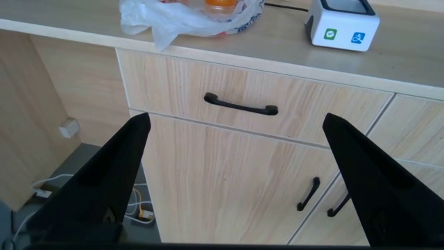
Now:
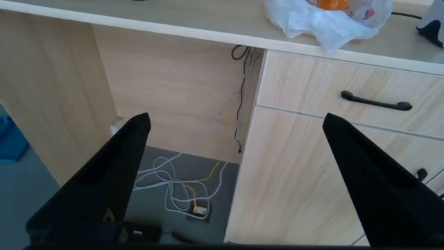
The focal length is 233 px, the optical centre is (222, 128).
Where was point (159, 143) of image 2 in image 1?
hidden
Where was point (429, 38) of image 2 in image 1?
[308, 35]
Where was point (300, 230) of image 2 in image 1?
[228, 238]
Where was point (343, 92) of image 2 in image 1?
[206, 94]
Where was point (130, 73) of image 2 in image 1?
[71, 73]
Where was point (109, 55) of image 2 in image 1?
[47, 54]
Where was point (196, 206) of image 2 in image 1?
[142, 210]
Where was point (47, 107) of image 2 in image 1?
out of view
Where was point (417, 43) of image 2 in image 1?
[290, 41]
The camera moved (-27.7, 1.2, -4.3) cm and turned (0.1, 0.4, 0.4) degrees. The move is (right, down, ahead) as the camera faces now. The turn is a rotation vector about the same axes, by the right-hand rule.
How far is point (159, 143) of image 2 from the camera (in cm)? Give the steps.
Same point in image 1: hidden, so can't triangulate
Depth ~ 145.9 cm
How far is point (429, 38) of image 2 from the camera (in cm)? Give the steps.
Same point in image 1: (308, 35)
Lens distortion: small
With the camera's turn undone = (308, 35) rotated by (-0.1, -0.4, -0.4) degrees = (305, 35)
Parallax in x = 305 - 429 = -124 px
Pixels from centre = 305 - 222 = 83 px
Depth = (focal length * move right - pixels from centre * move ahead) / parallax = (233 * (-27.7) - 83 * (-4.3)) / (-124) = (-6454.1 - (-356.9)) / (-124) = -6097.2 / (-124) = 49.2 cm
